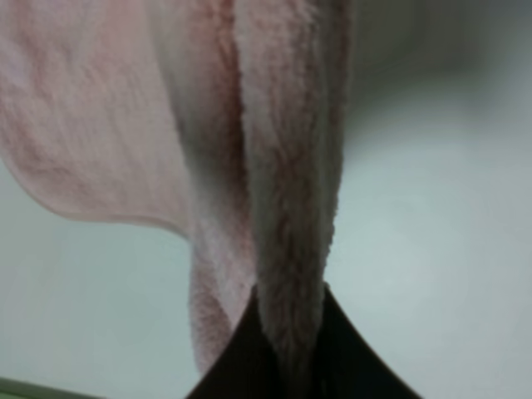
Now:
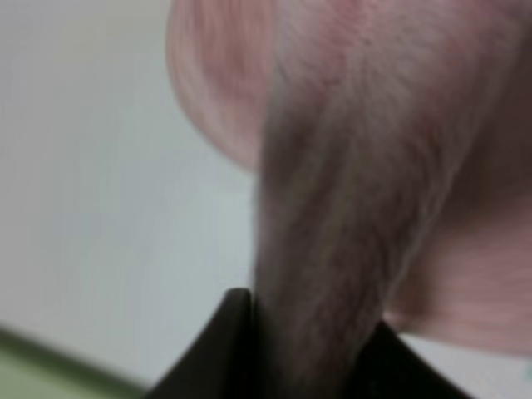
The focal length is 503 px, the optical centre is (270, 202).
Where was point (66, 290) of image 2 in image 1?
[16, 319]
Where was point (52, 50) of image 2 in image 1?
out of view
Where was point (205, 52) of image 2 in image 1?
[22, 131]
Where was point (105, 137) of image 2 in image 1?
[1, 202]
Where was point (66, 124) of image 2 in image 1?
out of view
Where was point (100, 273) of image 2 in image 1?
[30, 299]
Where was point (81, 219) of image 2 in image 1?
[7, 263]
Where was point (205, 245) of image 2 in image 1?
[79, 257]
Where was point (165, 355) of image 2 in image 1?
[88, 349]
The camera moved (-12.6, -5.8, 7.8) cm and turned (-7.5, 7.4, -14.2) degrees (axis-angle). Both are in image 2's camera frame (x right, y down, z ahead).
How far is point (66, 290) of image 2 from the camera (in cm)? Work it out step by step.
Same point in image 1: (16, 319)
Lens distortion: small
Without the rotation = (16, 319) rotated by (7.5, -7.4, 14.2) degrees = (-82, 180)
Disparity in x = -82 - 66 = -148 px
Pixels from centre = -82 - 270 = -352 px
Depth = (focal length * move right - pixels from centre * move ahead) / disparity = (503 * (-12.6) - (-352) * 7.8) / (-148) = (-6337.8 - (-2745.6)) / (-148) = -3592.2 / (-148) = 24.3 cm
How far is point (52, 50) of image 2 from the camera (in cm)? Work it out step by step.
Same point in image 1: out of view, so can't triangulate
Depth ~ 19.6 cm
